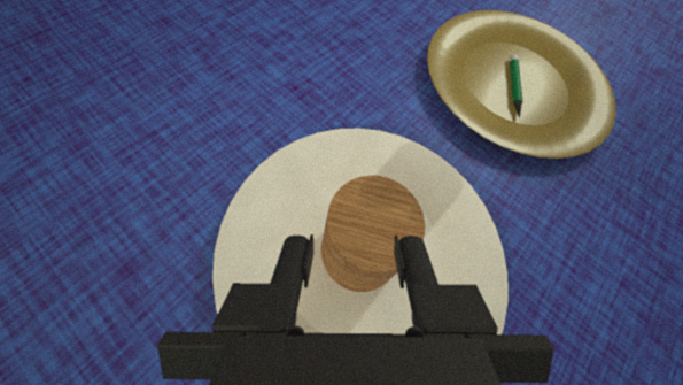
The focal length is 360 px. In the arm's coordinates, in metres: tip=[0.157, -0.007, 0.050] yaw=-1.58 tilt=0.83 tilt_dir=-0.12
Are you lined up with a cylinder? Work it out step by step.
Cylinder: pixel (367, 231)
Where the gripper would land if it went straight down: (333, 288)
Gap right in the picture ≈ 0.015 m
Gap up in the picture ≈ 0.022 m
Picture right, in the arm's axes = (cos(yaw), sin(yaw)) = (cos(-1.58), sin(-1.58)) = (-0.009, -1.000)
Picture up, in the arm's axes = (-sin(yaw), cos(yaw)) = (1.000, -0.009)
Move = gap right × picture right + gap up × picture up = 0.015 × (-0.009, -1.000) + 0.022 × (1.000, -0.009) = (0.022, -0.015) m
New position = tip + move = (0.157, -0.007) + (0.022, -0.015) = (0.179, -0.022) m
Distance to move = √(0.022² + (-0.015)²) = 0.027 m
Lined up (within 0.02 m)? 0.027 ≥ 0.02, so no
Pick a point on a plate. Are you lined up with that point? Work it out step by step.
Plate: pixel (548, 76)
Where the gripper would land if it went straight down: (333, 288)
Gap right in the picture ≈ 0.241 m
Gap up in the picture ≈ 0.237 m
Picture right, in the arm's axes = (cos(yaw), sin(yaw)) = (cos(-1.58), sin(-1.58)) = (-0.009, -1.000)
Picture up, in the arm's axes = (-sin(yaw), cos(yaw)) = (1.000, -0.009)
Move = gap right × picture right + gap up × picture up = 0.241 × (-0.009, -1.000) + 0.237 × (1.000, -0.009) = (0.235, -0.243) m
New position = tip + move = (0.157, -0.007) + (0.235, -0.243) = (0.392, -0.250) m
Distance to move = √(0.235² + (-0.243)²) = 0.338 m
Lined up (within 0.02 m)? 0.338 ≥ 0.02, so no
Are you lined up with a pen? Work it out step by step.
Pen: pixel (515, 83)
Where the gripper would land if it went straight down: (333, 288)
Gap right in the picture ≈ 0.191 m
Gap up in the picture ≈ 0.214 m
Picture right, in the arm's axes = (cos(yaw), sin(yaw)) = (cos(-1.58), sin(-1.58)) = (-0.009, -1.000)
Picture up, in the arm's axes = (-sin(yaw), cos(yaw)) = (1.000, -0.009)
Move = gap right × picture right + gap up × picture up = 0.191 × (-0.009, -1.000) + 0.214 × (1.000, -0.009) = (0.212, -0.193) m
New position = tip + move = (0.157, -0.007) + (0.212, -0.193) = (0.369, -0.200) m
Distance to move = √(0.212² + (-0.193)²) = 0.287 m
Lined up (within 0.02 m)? 0.287 ≥ 0.02, so no
